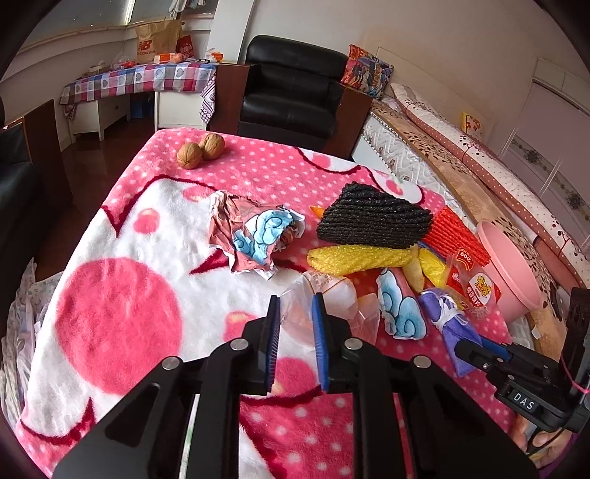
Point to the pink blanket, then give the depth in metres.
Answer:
[118, 295], 0.128 metres

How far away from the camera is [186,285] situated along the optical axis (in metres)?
0.15

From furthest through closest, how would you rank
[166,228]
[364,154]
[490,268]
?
1. [364,154]
2. [490,268]
3. [166,228]

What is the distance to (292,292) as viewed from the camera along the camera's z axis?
0.13 metres

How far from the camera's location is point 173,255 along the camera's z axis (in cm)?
16.7

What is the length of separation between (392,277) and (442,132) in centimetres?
115.2

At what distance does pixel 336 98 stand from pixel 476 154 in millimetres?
872

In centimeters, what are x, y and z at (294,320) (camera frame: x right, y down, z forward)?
(-0.1, 4.5, 12.7)

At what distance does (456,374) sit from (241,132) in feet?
4.61

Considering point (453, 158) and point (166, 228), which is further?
point (453, 158)

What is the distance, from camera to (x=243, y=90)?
1026mm

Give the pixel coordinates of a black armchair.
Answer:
[291,88]

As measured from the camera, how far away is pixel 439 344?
0.570ft

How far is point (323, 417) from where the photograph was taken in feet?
0.37

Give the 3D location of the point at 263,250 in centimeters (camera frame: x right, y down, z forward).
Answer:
(-2.4, 0.5, 16.9)

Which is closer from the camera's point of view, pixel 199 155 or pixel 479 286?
pixel 479 286

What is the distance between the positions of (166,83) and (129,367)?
1.47 m

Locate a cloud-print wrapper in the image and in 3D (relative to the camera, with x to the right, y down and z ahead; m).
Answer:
(400,306), at (0.087, 0.053, 0.170)

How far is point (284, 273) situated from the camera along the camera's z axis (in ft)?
0.61

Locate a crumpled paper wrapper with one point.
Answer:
(251, 232)

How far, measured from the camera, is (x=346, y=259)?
18.1 cm
